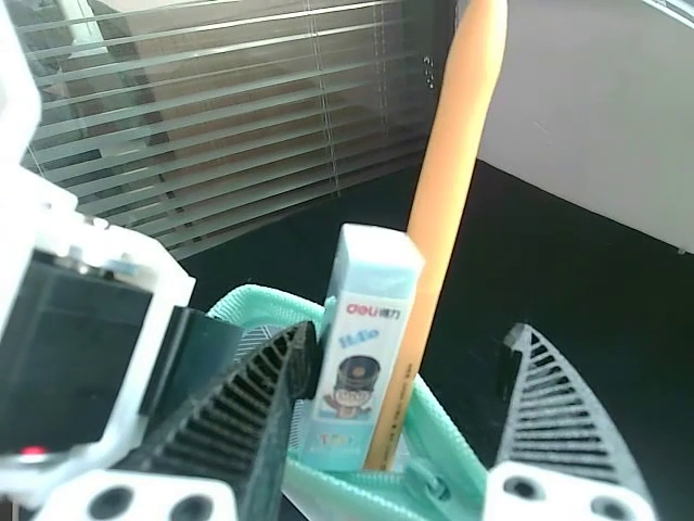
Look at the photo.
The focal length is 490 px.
- What distance separates the surface at 536,268 from the surface at 654,269?
- ~11.5 centimeters
- I'm wondering how far the surface at 295,40 is from the surface at 101,167.
- ~28.2 centimeters
- The surface at 536,268 is how far from the camera?
- ~53.7 centimeters
